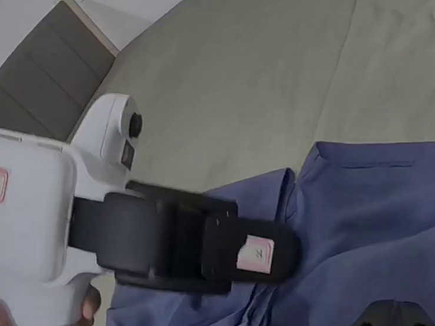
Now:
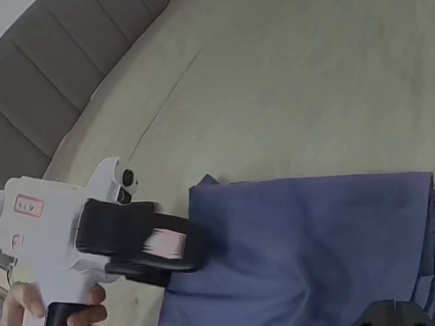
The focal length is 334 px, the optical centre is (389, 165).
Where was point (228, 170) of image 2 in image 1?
hidden
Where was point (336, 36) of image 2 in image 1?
[236, 66]
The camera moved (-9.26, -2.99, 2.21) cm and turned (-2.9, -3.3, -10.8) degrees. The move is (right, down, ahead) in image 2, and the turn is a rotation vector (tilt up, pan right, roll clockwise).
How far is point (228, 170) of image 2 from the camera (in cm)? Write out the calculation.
Match in image 1: hidden, so can't triangulate
Depth ~ 32.7 cm
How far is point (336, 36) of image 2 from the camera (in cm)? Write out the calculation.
Match in image 1: (236, 66)
Lens distortion: too large to triangulate
Depth ~ 41.4 cm
